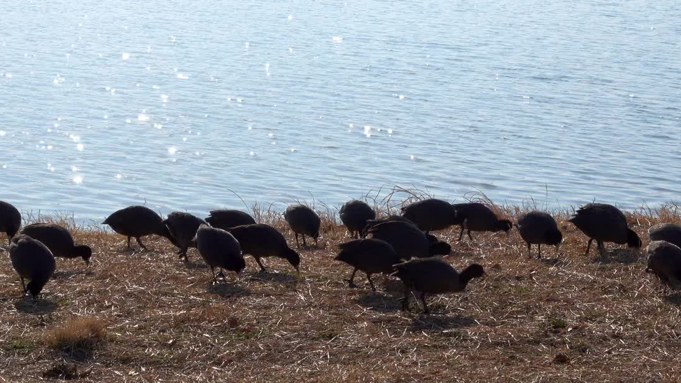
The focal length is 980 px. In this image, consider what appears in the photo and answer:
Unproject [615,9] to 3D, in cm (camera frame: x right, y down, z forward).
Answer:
(1440, -955, 5113)

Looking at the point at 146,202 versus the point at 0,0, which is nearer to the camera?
the point at 146,202

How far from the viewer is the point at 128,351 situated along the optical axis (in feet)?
25.8

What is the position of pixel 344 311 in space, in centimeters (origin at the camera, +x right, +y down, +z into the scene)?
(4, 111, 910)

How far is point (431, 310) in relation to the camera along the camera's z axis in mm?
9247

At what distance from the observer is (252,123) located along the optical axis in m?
28.9

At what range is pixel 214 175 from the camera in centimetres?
2355

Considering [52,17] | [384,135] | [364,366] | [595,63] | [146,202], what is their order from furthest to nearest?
[52,17] → [595,63] → [384,135] → [146,202] → [364,366]

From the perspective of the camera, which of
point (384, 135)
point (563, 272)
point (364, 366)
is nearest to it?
point (364, 366)

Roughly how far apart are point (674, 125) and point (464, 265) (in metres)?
19.6

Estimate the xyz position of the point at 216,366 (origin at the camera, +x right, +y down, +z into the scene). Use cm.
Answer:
(-98, 137, 767)

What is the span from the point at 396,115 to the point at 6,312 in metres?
21.6

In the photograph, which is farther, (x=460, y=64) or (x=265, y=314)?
(x=460, y=64)

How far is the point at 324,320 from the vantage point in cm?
875

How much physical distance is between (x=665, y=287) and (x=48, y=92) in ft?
87.2

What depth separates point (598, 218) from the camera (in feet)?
37.4

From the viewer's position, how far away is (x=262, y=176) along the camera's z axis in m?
23.4

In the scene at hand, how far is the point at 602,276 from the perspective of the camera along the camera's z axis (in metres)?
10.4

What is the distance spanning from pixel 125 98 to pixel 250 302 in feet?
79.5

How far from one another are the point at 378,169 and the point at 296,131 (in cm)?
463

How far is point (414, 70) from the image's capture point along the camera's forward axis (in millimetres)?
36557

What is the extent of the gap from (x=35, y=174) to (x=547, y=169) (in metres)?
12.5

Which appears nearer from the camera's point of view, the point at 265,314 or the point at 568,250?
the point at 265,314
